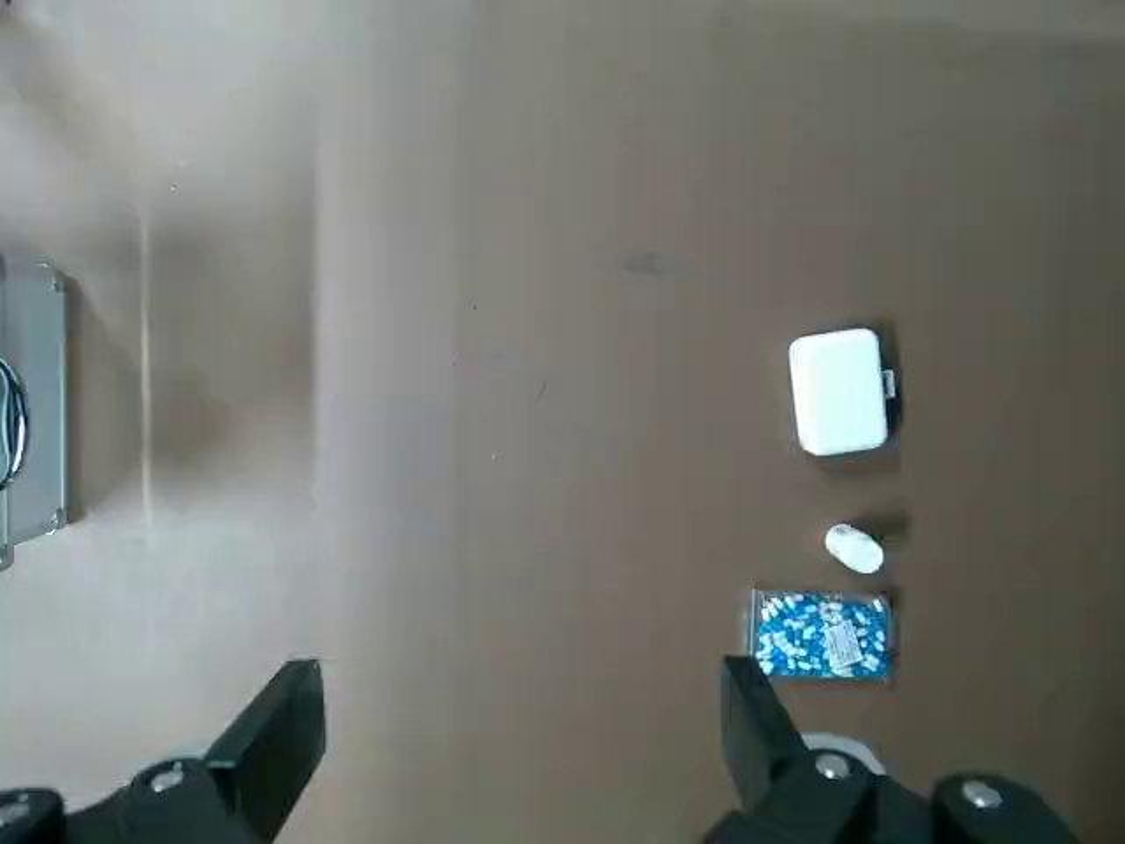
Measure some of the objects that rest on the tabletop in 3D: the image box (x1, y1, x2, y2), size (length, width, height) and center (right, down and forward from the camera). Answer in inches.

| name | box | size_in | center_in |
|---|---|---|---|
| white square box | [789, 329, 889, 455] | [4.2, 3.1, 1.3] | [9.8, -1.1, 24.4] |
| small white oval object | [824, 524, 884, 573] | [1.3, 1.3, 2.1] | [10.4, 4.5, 24.4] |

